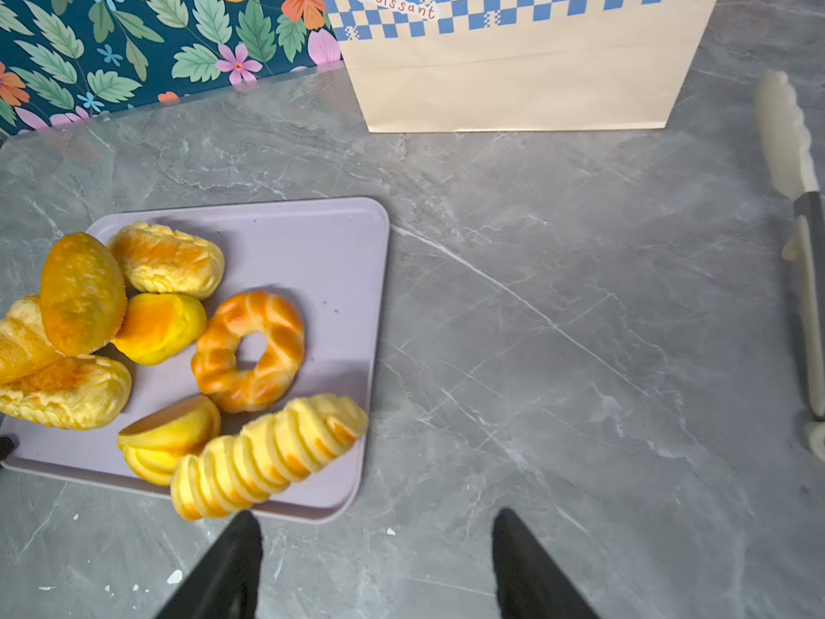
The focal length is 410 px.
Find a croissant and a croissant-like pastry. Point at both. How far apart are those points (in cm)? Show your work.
Croissant: at (168, 261), depth ≈ 38.2 cm
Croissant-like pastry: at (74, 395), depth ≈ 35.3 cm
Gap in the image plane ≈ 13.0 cm
Depth gap = 38.2 - 35.3 = 2.9 cm
Total distance = √(gap in the image plane² + depth gap²) = √(13.0² + 2.9²) = 13.3 cm
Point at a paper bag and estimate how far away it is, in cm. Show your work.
Position in the image: (487, 37)
Edges: (337, 38), (699, 38)
Apparent size = 699 - 337 = 362 px
Physical size ≈ 27.4 cm
Distance from the camera = focal length · physical size / apparent size = 410 · 27.4 / 362 = 31.0 cm
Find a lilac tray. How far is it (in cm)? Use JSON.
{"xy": [305, 249], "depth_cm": 40.9}
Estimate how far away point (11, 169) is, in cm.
62.0
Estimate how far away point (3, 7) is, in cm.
50.6
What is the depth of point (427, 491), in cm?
29.3
